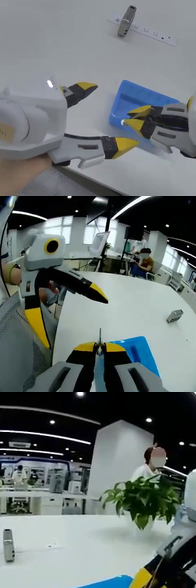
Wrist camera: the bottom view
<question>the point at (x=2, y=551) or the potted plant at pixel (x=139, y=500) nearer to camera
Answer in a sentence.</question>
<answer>The point at (x=2, y=551) is closer.</answer>
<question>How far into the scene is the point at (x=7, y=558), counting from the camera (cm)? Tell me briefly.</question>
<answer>39.8cm from the camera.</answer>
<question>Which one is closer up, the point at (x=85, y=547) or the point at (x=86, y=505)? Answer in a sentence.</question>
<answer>The point at (x=85, y=547) is nearer the lens.</answer>
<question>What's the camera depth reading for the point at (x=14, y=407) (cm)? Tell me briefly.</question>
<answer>313.0cm or so.</answer>
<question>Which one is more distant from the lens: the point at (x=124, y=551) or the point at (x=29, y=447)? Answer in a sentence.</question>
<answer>The point at (x=29, y=447) is deeper.</answer>
